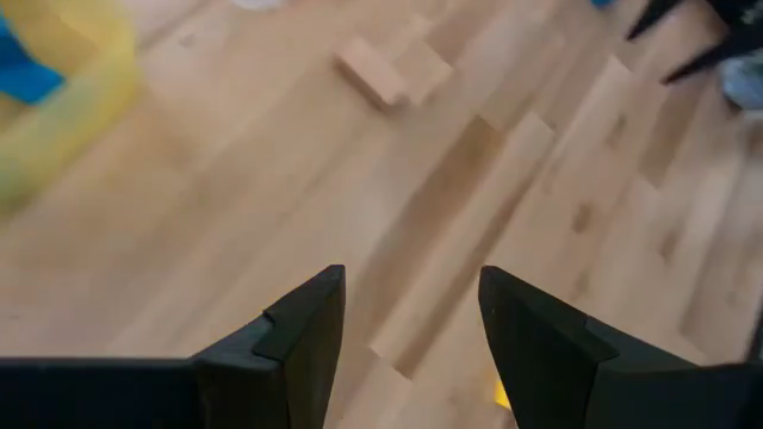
In the wrist camera view, aligning the jaws with the yellow bin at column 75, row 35 takes a move of 0.225 meters to the left and 0.084 meters up.
Depth-wise, along the approach, the yellow bin lies in front of the fingers by 0.196 meters.
